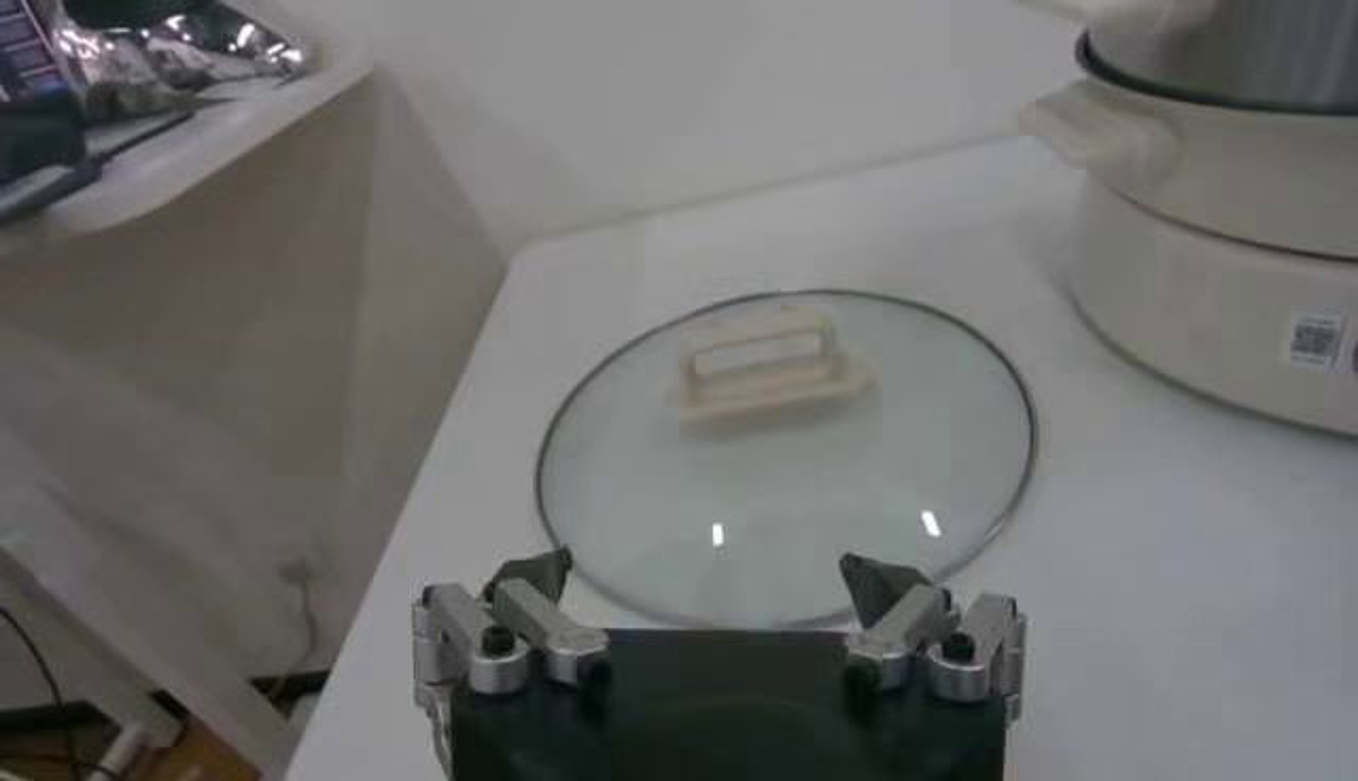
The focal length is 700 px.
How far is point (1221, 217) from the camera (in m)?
0.30
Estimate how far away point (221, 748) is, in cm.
116.8
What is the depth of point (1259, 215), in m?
0.28
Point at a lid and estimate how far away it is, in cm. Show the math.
Location: (786, 459)
Edges: (540, 458), (1030, 458)
Span in the image = 1030 - 540 = 490 px
Actual span ≈ 27.3 cm
Depth = focal length · actual span / span in the image = 700 · 27.3 / 490 = 39.0 cm
